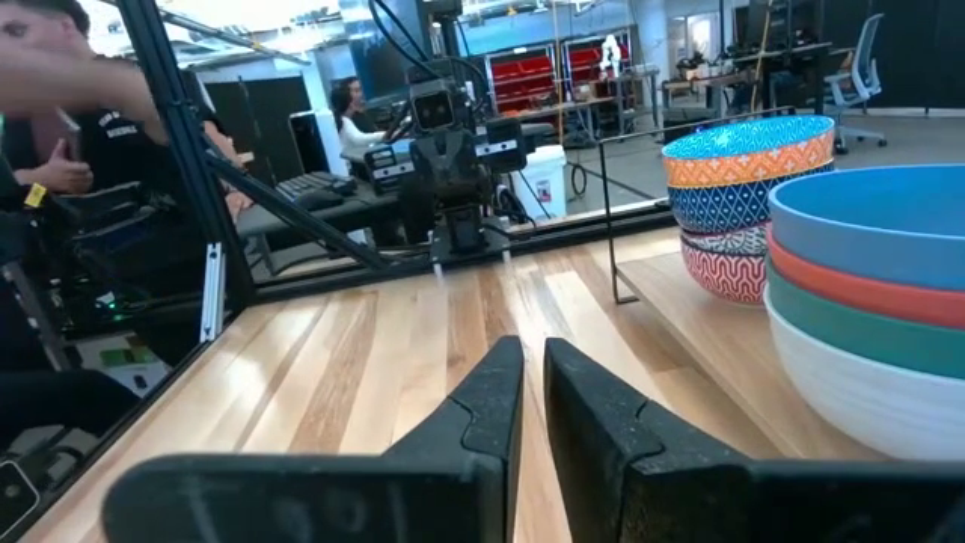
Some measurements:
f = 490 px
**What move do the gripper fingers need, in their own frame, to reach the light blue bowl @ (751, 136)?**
right: 20.0 centimeters, up: 2.3 centimeters, forward: 31.3 centimeters

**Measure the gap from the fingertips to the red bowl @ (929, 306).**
16.5 centimeters

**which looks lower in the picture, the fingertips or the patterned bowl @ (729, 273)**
the fingertips

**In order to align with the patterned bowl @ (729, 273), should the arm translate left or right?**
right

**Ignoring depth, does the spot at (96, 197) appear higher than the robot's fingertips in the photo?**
yes

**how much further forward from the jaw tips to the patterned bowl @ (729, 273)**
26.0 centimeters

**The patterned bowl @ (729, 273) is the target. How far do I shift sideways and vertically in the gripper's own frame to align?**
right: 17.4 centimeters, down: 7.5 centimeters

